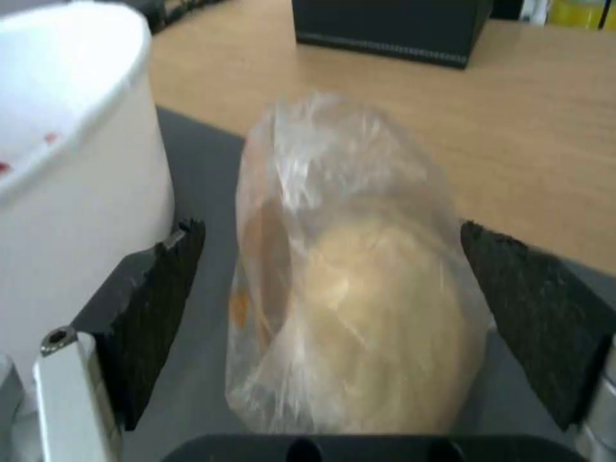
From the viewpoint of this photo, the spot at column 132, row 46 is 0.188 metres away.
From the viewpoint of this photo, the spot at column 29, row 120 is 0.260 metres away.
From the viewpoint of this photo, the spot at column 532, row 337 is 0.090 metres away.
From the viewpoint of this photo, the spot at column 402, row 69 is 0.304 metres away.
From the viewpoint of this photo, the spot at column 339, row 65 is 0.326 metres away.
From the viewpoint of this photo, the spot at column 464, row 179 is 0.212 metres away.
